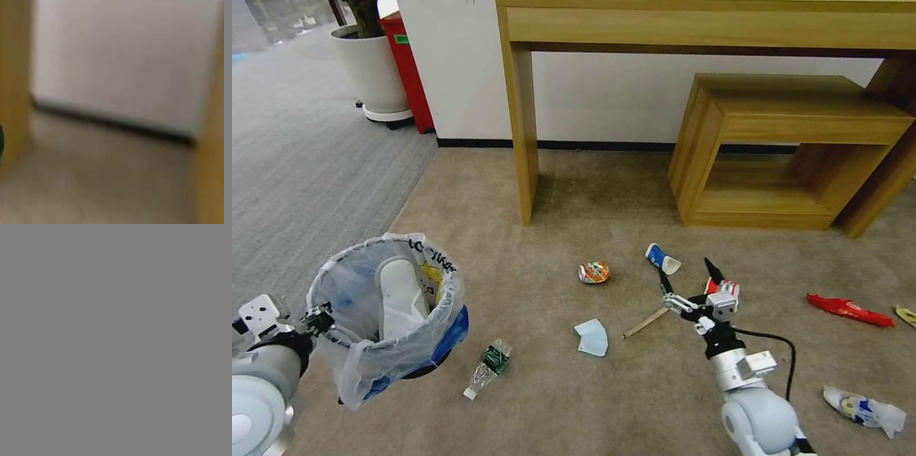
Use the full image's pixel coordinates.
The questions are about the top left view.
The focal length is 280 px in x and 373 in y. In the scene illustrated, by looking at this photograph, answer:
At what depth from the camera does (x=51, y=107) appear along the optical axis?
134.5 cm

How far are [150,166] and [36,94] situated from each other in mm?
624

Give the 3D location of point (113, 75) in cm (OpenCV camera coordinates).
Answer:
(0.2, -11.9, 128.0)

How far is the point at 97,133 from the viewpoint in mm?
1241

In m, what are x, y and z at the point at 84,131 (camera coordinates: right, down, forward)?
(-0.123, 0.067, 1.245)

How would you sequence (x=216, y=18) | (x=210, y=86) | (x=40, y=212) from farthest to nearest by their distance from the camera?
(x=216, y=18)
(x=210, y=86)
(x=40, y=212)

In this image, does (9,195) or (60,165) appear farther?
(60,165)

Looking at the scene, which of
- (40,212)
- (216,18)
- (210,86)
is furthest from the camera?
(216,18)

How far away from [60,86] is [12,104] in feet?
1.314

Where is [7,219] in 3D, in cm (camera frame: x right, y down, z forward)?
(-27.0, 20.7, 69.8)

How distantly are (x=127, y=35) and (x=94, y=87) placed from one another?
0.747 ft

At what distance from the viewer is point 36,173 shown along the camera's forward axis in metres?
0.894

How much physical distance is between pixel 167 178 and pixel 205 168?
0.654ft

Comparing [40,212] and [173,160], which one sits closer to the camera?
[40,212]

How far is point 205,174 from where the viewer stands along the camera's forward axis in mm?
817

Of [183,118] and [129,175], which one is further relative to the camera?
[183,118]

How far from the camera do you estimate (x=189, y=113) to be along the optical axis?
1.254 meters

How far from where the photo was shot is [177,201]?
0.891 m

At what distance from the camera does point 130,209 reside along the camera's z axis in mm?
816

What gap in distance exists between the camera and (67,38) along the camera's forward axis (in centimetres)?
128.6

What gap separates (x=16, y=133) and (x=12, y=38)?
10.15 inches

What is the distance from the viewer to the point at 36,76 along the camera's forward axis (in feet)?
4.378

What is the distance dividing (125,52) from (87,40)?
0.176m
